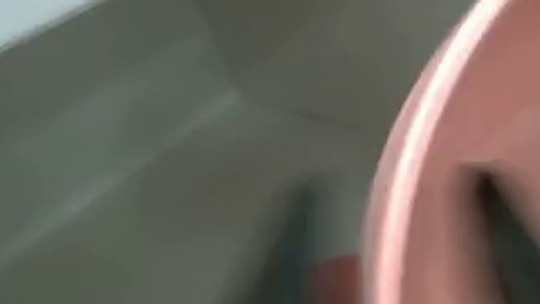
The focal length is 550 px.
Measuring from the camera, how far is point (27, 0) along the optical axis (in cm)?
14.7

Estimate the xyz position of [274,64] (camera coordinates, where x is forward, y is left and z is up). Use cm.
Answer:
(67.9, -0.8, 10.3)

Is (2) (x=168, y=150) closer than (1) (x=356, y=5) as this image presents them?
No

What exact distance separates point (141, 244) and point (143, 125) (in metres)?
0.18

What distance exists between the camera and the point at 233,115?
2.446 feet

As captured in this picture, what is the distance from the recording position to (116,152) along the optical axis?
2.280 feet

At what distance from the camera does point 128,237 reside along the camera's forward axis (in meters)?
0.60

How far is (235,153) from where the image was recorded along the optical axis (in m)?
0.68

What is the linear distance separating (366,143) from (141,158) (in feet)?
0.93

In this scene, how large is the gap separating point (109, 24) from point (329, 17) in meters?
0.25

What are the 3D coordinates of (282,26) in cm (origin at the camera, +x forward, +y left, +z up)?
(62.5, -1.6, 13.6)

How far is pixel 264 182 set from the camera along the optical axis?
2.007ft

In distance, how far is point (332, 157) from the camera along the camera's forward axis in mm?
608

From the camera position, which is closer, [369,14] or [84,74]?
[369,14]

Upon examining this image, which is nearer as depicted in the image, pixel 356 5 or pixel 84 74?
pixel 356 5

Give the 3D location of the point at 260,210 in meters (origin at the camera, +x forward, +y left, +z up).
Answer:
(0.571, 0.008, -0.061)

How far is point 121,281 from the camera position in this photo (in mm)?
546

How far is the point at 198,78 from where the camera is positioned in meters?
0.74

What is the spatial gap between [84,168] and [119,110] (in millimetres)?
79

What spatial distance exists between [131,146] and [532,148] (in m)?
0.62

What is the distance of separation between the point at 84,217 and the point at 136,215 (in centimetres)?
6.4
